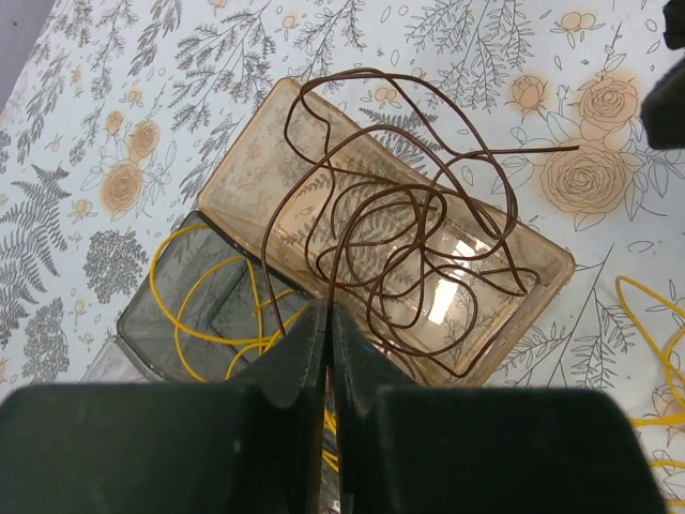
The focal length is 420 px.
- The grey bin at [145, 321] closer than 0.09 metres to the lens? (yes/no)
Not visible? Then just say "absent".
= No.
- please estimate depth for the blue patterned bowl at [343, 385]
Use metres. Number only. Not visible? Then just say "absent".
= absent
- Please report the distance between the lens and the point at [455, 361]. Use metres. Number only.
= 0.224
